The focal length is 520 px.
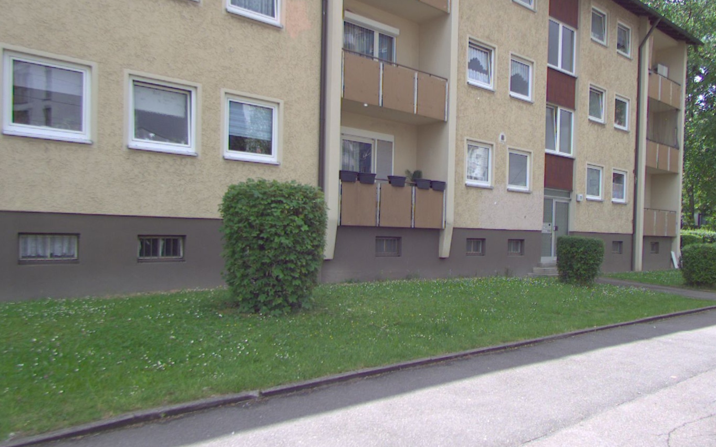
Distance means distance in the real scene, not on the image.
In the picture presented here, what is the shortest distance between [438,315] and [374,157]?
6733 millimetres

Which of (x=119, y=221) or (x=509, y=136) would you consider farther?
(x=509, y=136)

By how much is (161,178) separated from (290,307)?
12.6 feet

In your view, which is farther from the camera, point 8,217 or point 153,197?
point 153,197

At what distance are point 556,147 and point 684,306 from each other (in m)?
8.25

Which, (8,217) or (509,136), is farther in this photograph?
(509,136)

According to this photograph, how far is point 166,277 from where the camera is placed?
964 cm

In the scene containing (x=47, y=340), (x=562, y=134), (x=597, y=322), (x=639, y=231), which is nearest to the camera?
(x=47, y=340)

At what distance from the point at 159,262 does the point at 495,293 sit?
21.1 feet

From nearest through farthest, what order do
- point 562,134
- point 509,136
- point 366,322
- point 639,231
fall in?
point 366,322 → point 509,136 → point 562,134 → point 639,231

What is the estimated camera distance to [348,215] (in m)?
11.9

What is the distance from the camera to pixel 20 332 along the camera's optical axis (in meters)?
5.71

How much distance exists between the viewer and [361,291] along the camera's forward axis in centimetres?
936

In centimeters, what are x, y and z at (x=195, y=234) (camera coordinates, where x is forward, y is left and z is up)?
(996, 305, -21)

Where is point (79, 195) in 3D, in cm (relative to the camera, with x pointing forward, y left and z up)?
(883, 459, 44)

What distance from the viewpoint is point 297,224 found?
287 inches

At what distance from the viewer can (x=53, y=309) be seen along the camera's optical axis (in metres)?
6.96

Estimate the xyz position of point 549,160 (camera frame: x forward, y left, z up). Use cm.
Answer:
(1708, -636, 201)

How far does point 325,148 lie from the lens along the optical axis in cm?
1162

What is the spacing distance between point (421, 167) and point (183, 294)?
26.3ft

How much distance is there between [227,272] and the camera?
7587 mm

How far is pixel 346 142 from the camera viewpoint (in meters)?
13.6

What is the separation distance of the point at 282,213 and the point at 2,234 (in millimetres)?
4510
